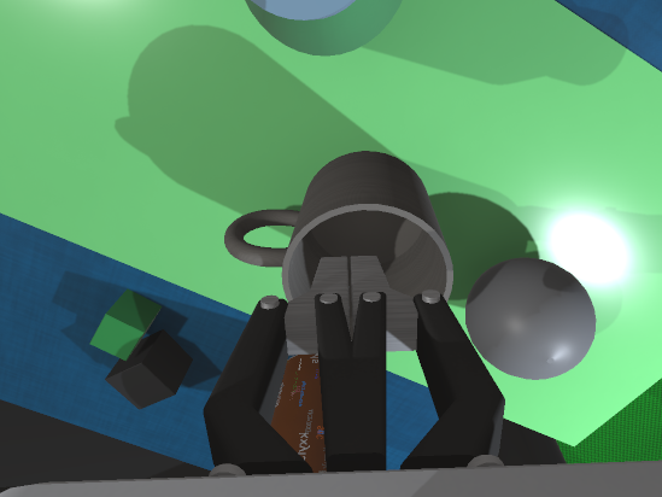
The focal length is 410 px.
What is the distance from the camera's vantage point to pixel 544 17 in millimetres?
201

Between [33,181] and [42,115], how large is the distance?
0.154 feet

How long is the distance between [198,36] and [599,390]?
38.5 cm

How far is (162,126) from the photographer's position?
9.63 inches

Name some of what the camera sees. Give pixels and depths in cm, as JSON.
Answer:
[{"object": "block", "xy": [126, 325], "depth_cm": 28.7}, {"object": "mug", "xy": [355, 231], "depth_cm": 26.5}, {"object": "ball", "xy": [531, 319], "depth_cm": 21.5}, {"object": "cube", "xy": [151, 370], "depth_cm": 30.1}]

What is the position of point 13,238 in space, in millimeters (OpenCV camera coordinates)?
(-221, -7, 295)

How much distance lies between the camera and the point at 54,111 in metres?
0.24

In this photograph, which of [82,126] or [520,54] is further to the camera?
[82,126]

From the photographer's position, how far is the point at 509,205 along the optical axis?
25.3 cm

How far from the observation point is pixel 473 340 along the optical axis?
25.0 cm

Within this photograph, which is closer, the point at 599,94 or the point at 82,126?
the point at 599,94

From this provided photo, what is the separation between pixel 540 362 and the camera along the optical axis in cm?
21.9

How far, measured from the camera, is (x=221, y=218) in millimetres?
273

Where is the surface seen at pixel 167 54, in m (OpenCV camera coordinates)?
(-0.089, -0.106, 0.225)

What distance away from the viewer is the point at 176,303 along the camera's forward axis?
12.36 inches

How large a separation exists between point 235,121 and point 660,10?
0.760 ft

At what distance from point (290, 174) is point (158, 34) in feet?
0.33
